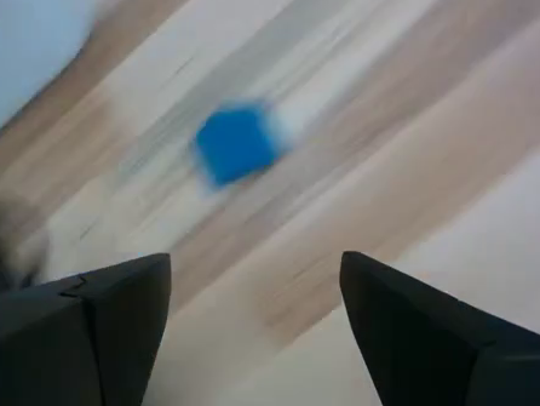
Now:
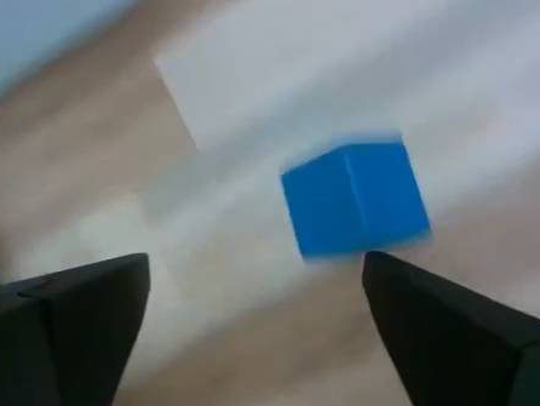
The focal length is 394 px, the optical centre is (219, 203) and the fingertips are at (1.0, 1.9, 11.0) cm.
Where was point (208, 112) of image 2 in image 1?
[141, 111]
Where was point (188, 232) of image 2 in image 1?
[139, 192]
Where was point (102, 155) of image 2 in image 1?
[76, 155]
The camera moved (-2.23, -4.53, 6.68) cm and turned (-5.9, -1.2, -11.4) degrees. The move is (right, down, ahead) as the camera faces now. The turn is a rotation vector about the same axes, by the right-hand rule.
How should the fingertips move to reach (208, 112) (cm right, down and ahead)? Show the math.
Same point in image 1: (141, 111)
Lens distortion: small
Corrected for the turn = (141, 111) rotated by (5.9, 1.2, 11.4) degrees = (171, 54)
Parallax in y = 54 - 112 = -58 px
Pixels from centre = 54 - 203 = -149 px
Depth = (focal length * move down - pixels from centre * move ahead) / parallax = (394 * (-4.53) - (-149) * 6.68) / (-58) = (-1784.82 - (-995.32)) / (-58) = -789.5 / (-58) = 13.6 cm
Right of the camera = (x - centre x) * depth / focal length = (208 - 219) * 13.6 / 394 = -0.4 cm
Down from the camera = (y - centre y) * depth / focal length = (112 - 203) * 13.6 / 394 = -3.1 cm
Offset = (right, down, depth) - fingertips = (-0.4, -3.1, 13.6) - (1.0, 1.9, 11.0) = (-1.4, -5.0, 2.6) cm
Would closing now pinch that exact spot? no
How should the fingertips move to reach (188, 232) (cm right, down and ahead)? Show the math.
Same point in image 1: (139, 192)
Lens distortion: small
Corrected for the turn = (139, 192) rotated by (5.9, 1.2, 11.4) degrees = (155, 137)
Parallax in y = 137 - 232 = -95 px
Pixels from centre = 137 - 203 = -66 px
Depth = (focal length * move down - pixels from centre * move ahead) / parallax = (394 * (-4.53) - (-66) * 6.68) / (-95) = (-1784.82 - (-440.88)) / (-95) = -1343.94 / (-95) = 14.1 cm
Right of the camera = (x - centre x) * depth / focal length = (188 - 219) * 14.1 / 394 = -1.1 cm
Down from the camera = (y - centre y) * depth / focal length = (232 - 203) * 14.1 / 394 = 1.0 cm
Offset = (right, down, depth) - fingertips = (-1.1, 1.0, 14.1) - (1.0, 1.9, 11.0) = (-2.1, -0.9, 3.1) cm
Would closing now pinch that exact spot? no
